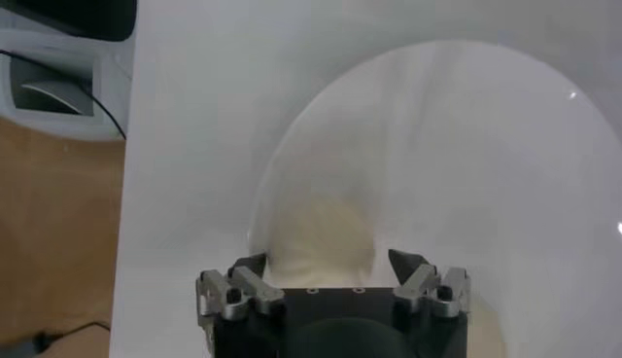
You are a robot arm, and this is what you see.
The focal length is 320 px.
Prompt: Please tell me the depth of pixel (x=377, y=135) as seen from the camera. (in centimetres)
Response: About 24.7 cm.

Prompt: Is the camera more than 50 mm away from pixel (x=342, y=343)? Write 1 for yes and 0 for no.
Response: 1

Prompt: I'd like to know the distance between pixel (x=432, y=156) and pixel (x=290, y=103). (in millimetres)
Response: About 120 mm.

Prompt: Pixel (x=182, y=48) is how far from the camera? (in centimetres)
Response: About 23.5 cm.

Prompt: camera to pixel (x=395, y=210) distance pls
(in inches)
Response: About 10.1 in.

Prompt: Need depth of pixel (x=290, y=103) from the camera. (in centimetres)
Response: About 24.6 cm.

